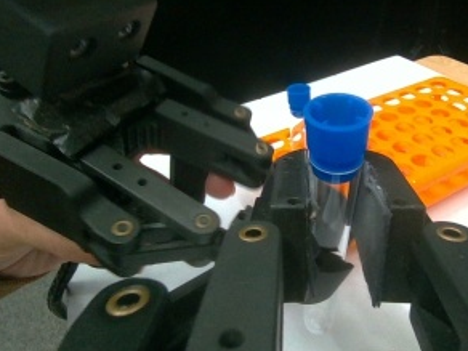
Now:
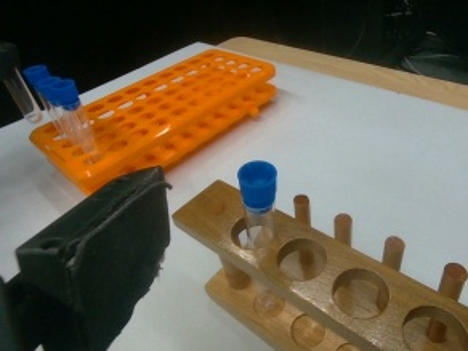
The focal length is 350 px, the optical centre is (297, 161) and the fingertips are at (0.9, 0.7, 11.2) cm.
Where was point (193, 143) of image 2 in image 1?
[427, 201]
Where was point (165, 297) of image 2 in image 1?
out of view
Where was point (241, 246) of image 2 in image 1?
out of view
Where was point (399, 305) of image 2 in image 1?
out of view
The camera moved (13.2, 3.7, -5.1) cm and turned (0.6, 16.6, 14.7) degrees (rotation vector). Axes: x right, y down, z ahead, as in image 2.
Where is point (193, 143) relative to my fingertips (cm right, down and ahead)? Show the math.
In image 1: (427, 201)
Lens distortion: small
With the camera's turn undone = (427, 201) rotated by (-0.6, -16.6, -14.7) degrees = (327, 182)
Disparity in x = 327 - 193 = 134 px
Pixels from centre = 327 - 297 = 30 px
Depth = (focal length * move right - pixels from centre * move ahead) / disparity = (350 * 13.2 - 30 * (-5.1)) / 134 = (4620 - (-153)) / 134 = 4773 / 134 = 35.6 cm
Right of the camera = (x - centre x) * depth / focal length = (193 - 297) * 35.6 / 350 = -10.6 cm
Down from the camera = (y - centre y) * depth / focal length = (143 - 161) * 35.6 / 350 = -1.8 cm
From the fingertips = (right, down, depth) - fingertips = (-10.6, -1.8, 35.6) - (0.9, 0.7, 11.2) = (-11.5, -2.5, 24.4) cm
Between the fingers? no
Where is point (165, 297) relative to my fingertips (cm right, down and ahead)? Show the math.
In image 1: out of view, so can't triangulate
Depth by eye ≈ 24.3 cm
Right of the camera = (x - centre x) * depth / focal length = (165 - 297) * 24.3 / 350 = -9.2 cm
Down from the camera = (y - centre y) * depth / focal length = (297 - 161) * 24.3 / 350 = 9.4 cm
From the fingertips = (right, down, depth) - fingertips = (-9.2, 9.4, 24.3) - (0.9, 0.7, 11.2) = (-10.1, 8.7, 13.1) cm
Between the fingers? no
